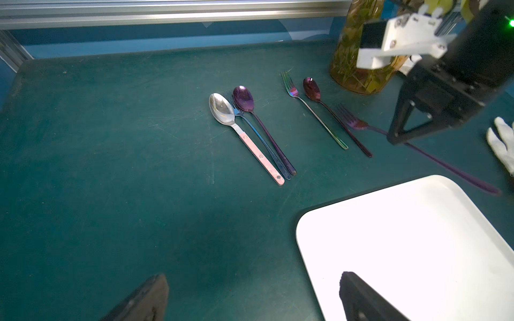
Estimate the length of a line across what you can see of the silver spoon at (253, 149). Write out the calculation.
Actual span ≈ 20.2 cm
Edges: (210, 95), (281, 185)
Span in the image = √((281 − 210)² + (185 − 95)²) = 115 px
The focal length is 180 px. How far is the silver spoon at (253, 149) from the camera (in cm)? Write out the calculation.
Depth = focal length × actual span / span in the image = 180 × 20.2 / 115 = 31.6 cm
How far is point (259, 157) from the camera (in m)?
0.30
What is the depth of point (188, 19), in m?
0.37
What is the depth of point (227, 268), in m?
0.23
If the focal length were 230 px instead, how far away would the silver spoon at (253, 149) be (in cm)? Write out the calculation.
Depth = focal length × actual span / span in the image = 230 × 20.2 / 115 = 40.4 cm
